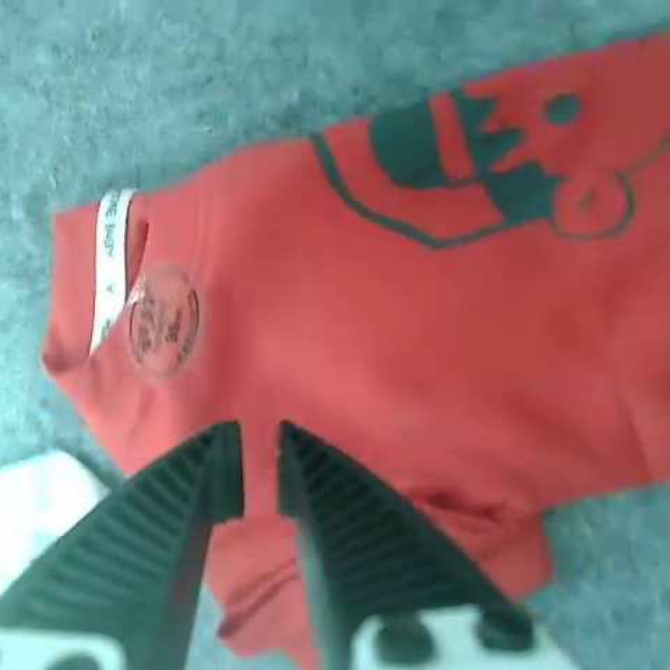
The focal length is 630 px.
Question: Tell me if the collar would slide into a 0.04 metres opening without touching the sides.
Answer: yes

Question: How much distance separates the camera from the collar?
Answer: approx. 0.199 metres

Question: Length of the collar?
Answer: approx. 0.053 metres

